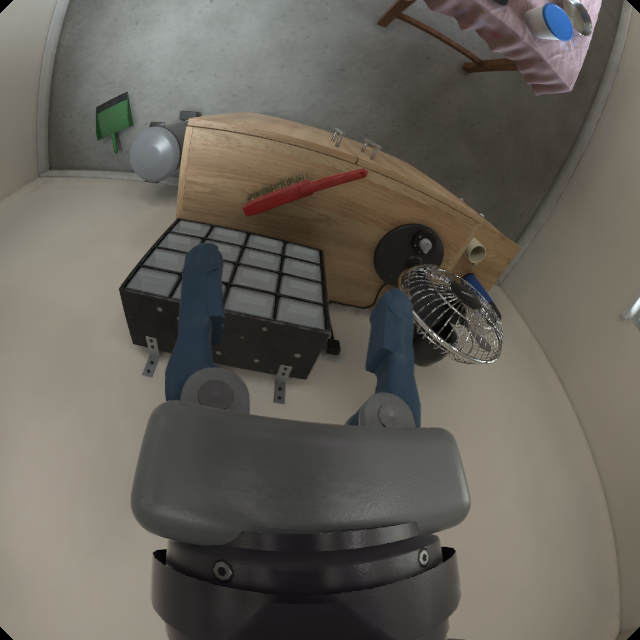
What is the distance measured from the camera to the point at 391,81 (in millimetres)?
888

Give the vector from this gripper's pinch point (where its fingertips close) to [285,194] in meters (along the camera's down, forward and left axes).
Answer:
(-0.249, 0.399, 0.065)

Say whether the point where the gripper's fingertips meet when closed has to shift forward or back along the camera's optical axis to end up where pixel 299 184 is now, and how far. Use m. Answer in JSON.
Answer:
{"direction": "forward", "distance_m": 0.387}

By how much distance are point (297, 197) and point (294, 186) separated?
0.026 m

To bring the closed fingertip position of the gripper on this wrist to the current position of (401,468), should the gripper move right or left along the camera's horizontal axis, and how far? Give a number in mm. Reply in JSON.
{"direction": "right", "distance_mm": 25}

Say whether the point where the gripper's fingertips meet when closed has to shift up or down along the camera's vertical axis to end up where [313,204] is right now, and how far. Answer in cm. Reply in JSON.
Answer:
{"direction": "up", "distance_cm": 26.0}

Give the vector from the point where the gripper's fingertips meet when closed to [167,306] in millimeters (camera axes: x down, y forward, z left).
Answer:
(-7, 293, 259)

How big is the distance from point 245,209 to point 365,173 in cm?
26.9

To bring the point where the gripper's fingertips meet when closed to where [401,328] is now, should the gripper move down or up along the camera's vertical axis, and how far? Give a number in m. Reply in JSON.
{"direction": "down", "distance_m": 0.020}

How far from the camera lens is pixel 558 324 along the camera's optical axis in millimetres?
1146

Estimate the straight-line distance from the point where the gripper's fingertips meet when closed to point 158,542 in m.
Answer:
0.476

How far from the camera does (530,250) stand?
140.9cm

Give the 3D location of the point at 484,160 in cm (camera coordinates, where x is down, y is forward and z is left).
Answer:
(-91.9, 114.3, -94.8)

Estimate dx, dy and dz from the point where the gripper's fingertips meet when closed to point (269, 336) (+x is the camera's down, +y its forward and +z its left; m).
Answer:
(0.047, 0.355, 0.083)

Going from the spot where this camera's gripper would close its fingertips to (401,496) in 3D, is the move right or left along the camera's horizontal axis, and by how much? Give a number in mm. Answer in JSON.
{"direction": "right", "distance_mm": 24}

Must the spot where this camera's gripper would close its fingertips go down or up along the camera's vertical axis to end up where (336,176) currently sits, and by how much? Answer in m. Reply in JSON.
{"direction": "up", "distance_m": 0.275}

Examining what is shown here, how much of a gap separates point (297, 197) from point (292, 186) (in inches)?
1.06

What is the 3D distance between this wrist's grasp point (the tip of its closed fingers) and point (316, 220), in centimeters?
55.8

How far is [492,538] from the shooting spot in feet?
1.337

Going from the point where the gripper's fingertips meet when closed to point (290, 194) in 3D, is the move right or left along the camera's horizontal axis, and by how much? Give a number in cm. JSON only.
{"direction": "left", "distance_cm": 5.4}
